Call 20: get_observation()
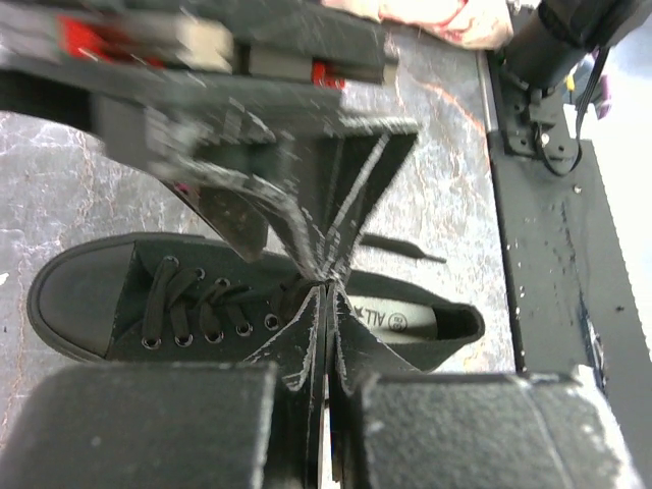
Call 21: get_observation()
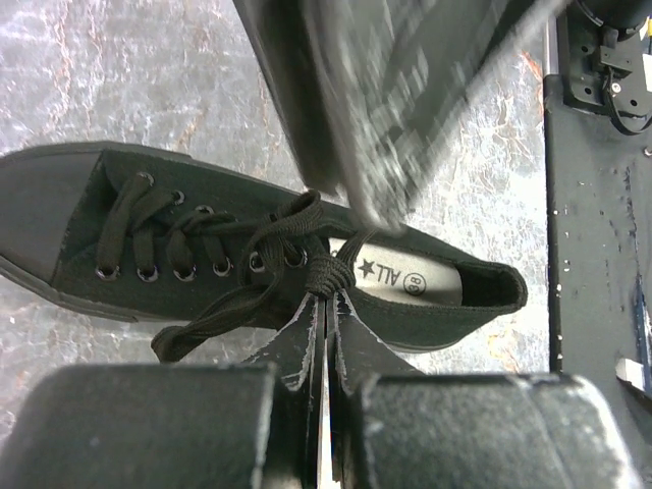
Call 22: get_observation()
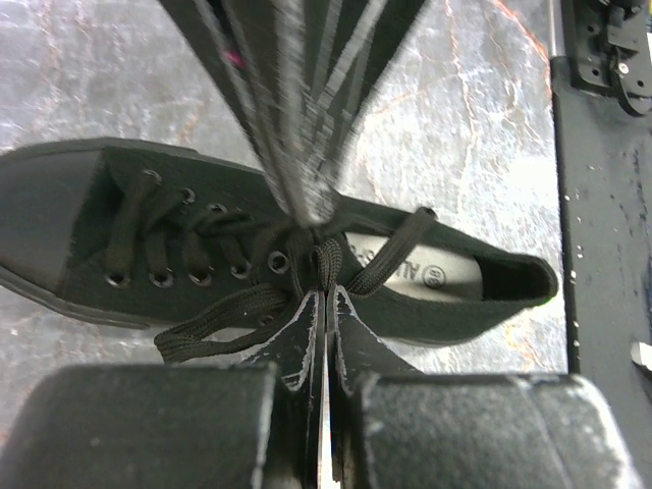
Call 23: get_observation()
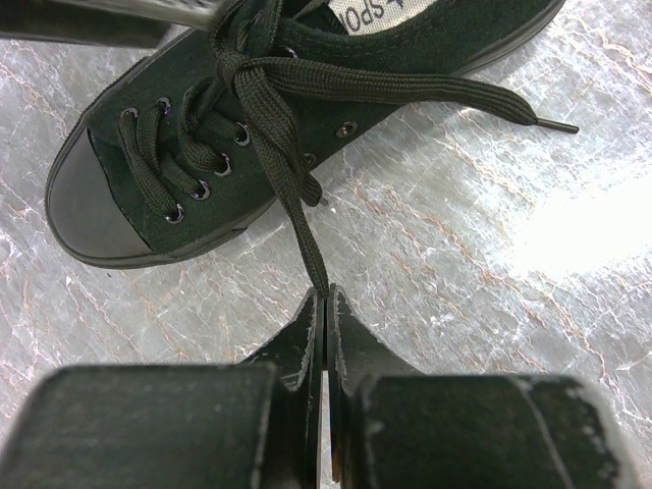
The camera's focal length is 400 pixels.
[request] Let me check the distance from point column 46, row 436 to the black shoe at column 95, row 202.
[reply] ~169 millimeters
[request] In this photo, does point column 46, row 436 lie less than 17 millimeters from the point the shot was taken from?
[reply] nope
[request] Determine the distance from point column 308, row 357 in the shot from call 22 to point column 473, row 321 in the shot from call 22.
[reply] ~112 millimeters
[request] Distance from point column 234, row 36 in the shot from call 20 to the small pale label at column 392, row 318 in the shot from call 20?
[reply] ~220 millimeters
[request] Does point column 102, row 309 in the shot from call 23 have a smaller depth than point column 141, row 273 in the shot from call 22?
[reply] nope
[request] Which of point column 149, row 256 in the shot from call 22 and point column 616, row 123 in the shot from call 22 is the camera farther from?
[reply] point column 616, row 123 in the shot from call 22
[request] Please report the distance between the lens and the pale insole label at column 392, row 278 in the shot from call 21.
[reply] ~220 millimeters
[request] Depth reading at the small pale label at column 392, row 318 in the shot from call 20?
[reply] ~268 millimeters
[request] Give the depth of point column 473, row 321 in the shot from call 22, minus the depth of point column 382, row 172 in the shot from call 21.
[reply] 94 millimeters
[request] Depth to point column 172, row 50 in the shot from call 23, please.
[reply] ~168 millimeters
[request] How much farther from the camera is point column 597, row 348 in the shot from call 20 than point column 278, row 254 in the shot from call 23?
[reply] 102 millimeters
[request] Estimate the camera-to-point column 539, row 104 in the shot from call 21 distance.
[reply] ~301 millimeters
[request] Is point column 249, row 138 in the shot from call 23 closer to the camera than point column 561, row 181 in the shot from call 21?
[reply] yep
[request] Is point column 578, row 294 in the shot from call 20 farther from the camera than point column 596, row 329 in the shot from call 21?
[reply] yep
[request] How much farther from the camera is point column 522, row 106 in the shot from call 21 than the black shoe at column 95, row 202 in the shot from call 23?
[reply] 124 millimeters
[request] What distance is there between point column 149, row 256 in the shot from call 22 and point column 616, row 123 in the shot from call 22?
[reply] ~332 millimeters
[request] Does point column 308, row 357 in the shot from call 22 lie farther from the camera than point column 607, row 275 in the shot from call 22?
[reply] nope
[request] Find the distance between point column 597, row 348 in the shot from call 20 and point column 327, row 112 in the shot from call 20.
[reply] ~320 millimeters
